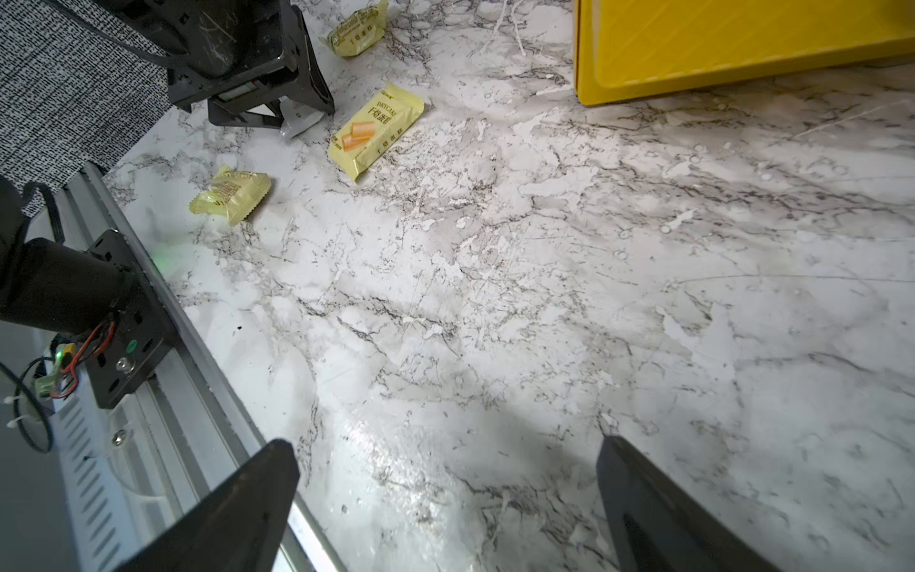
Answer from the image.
Measure how far the pale yellow packet at pixel 392,110 is from the gripper's fingertips. Report lengths in metres.
=> The fingertips are 0.263 meters from the pale yellow packet at pixel 392,110.
